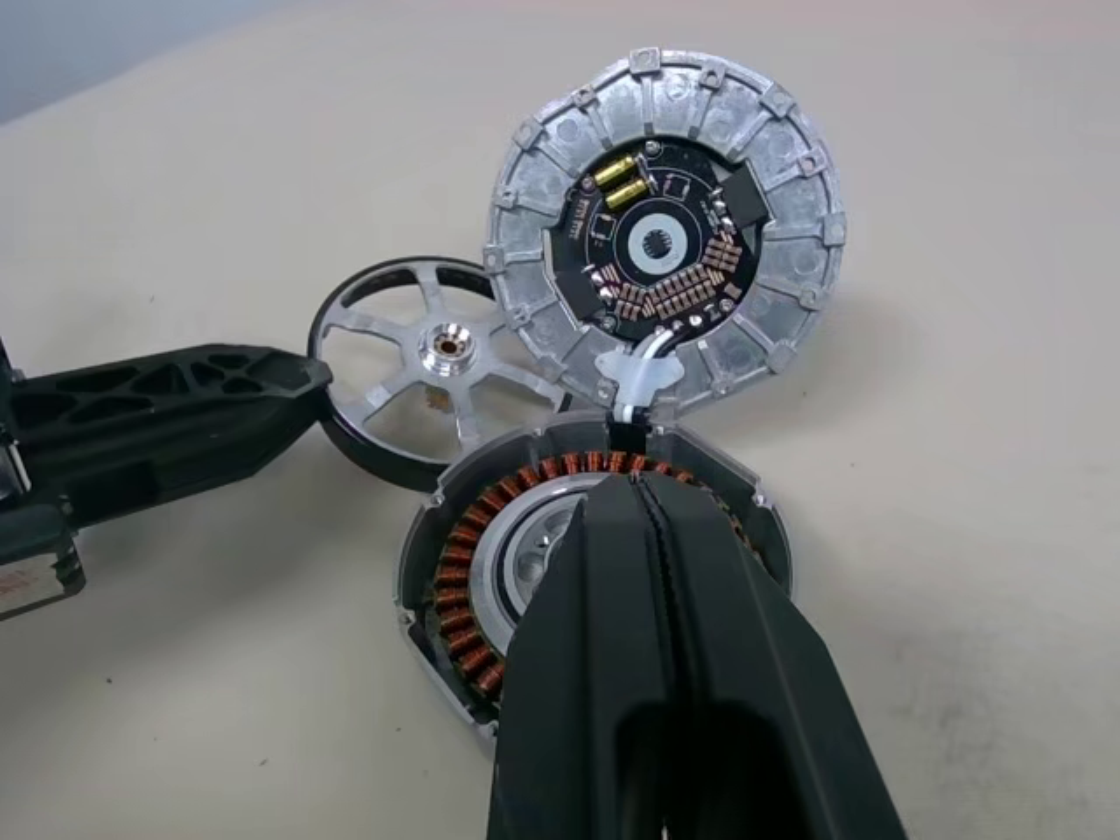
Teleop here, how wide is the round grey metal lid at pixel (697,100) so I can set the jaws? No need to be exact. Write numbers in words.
Nine centimetres
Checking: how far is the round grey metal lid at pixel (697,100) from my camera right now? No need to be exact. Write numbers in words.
Seventeen centimetres
